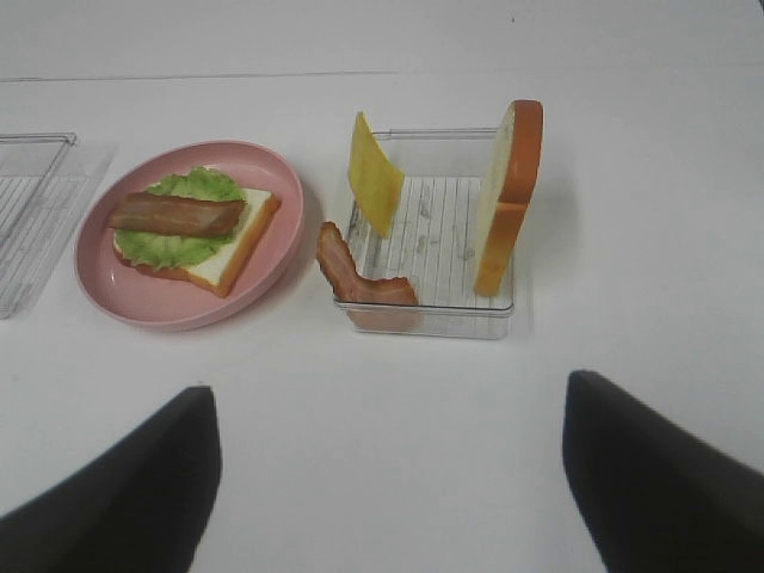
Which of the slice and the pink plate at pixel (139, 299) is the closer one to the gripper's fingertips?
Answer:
slice
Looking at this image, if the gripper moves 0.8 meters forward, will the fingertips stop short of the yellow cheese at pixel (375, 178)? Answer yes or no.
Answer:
No.
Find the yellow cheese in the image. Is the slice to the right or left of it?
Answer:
right
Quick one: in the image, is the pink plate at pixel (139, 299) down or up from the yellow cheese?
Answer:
down
